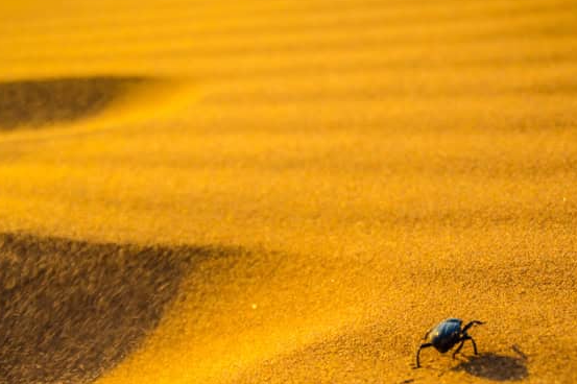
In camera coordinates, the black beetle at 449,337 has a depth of 24.4 centimetres.
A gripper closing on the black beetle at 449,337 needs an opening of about 1.1 centimetres.
